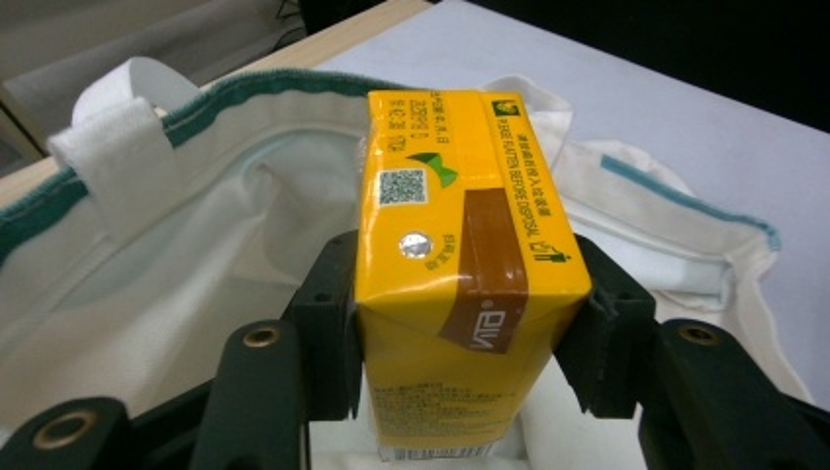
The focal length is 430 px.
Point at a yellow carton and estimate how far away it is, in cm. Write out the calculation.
Location: (474, 282)
Endpoints: (357, 276), (586, 276)
Apparent size = 586 − 357 = 229 px
Physical size ≈ 4.2 cm
Depth = focal length × physical size ÷ apparent size = 430 × 4.2 ÷ 229 = 7.9 cm
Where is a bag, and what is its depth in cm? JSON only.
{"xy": [163, 241], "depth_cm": 13.7}
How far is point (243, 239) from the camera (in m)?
0.152
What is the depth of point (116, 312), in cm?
12.0
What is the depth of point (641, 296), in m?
0.073
